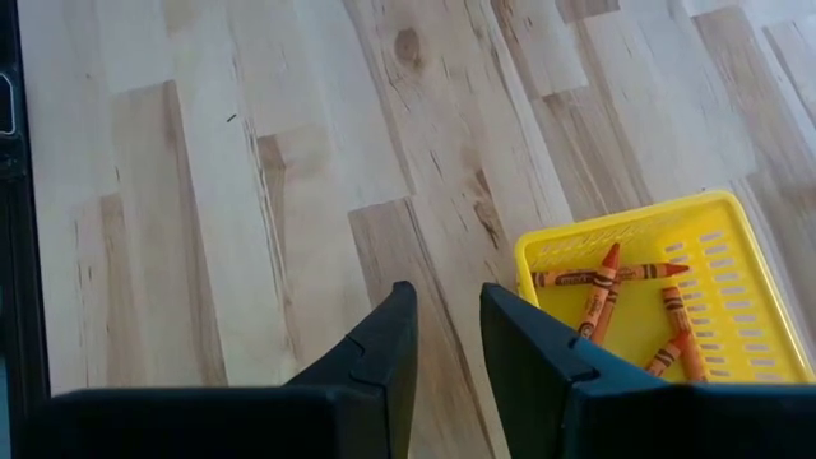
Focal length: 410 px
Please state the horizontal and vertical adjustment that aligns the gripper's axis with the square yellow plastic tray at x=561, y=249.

6.3 cm right / 2.7 cm down

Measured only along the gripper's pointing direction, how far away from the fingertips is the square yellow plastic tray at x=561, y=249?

approx. 9.7 cm

